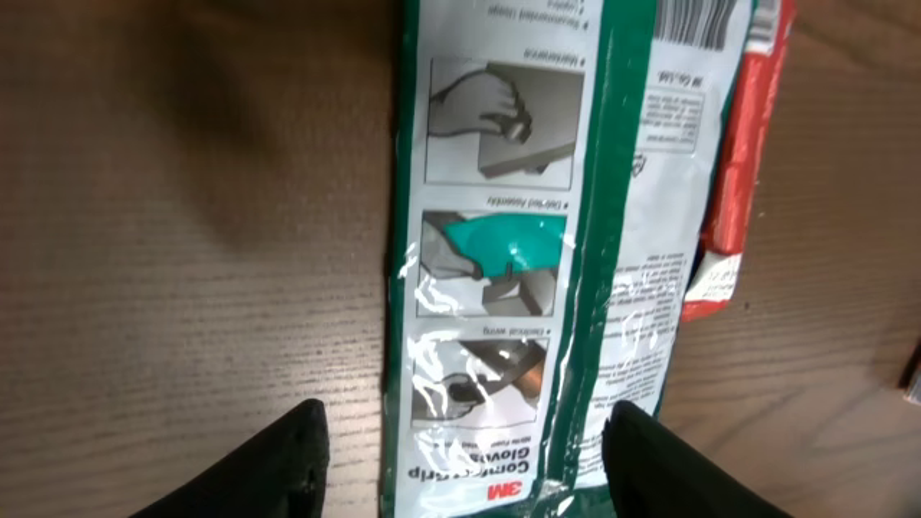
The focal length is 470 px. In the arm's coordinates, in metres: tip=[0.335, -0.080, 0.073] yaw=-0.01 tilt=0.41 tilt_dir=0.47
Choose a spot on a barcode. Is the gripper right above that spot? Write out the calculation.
Barcode: pixel (692, 20)
Going straight down, the gripper lands at: (384, 301)
Gap right in the image ~ 0.113 m
Gap up in the image ~ 0.097 m
Image right, in the arm's axes = (cos(yaw), sin(yaw)) = (cos(-0.01), sin(-0.01)) = (1.000, -0.010)
Image up, in the arm's axes = (-sin(yaw), cos(yaw)) = (0.010, 1.000)
Move = gap right * image right + gap up * image up = 0.113 * (1.000, -0.010) + 0.097 * (0.010, 1.000) = (0.114, 0.096) m
Target = tip + move = (0.335, -0.080) + (0.114, 0.096) = (0.449, 0.016) m
Length of the move = sqrt(0.114**2 + 0.096**2) = 0.149 m
Lined up (within 0.02 m)? 0.149 >= 0.02, so no
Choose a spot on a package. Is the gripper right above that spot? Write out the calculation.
Package: pixel (564, 92)
Going straight down, the gripper lands at: (384, 301)
Gap right in the image ~ 0.060 m
Gap up in the image ~ 0.071 m
Image right, in the arm's axes = (cos(yaw), sin(yaw)) = (cos(-0.01), sin(-0.01)) = (1.000, -0.010)
Image up, in the arm's axes = (-sin(yaw), cos(yaw)) = (0.010, 1.000)
Move = gap right * image right + gap up * image up = 0.060 * (1.000, -0.010) + 0.071 * (0.010, 1.000) = (0.061, 0.070) m
Target = tip + move = (0.335, -0.080) + (0.061, 0.070) = (0.396, -0.010) m
Length of the move = sqrt(0.061**2 + 0.070**2) = 0.093 m
Lined up (within 0.02 m)? 0.093 >= 0.02, so no
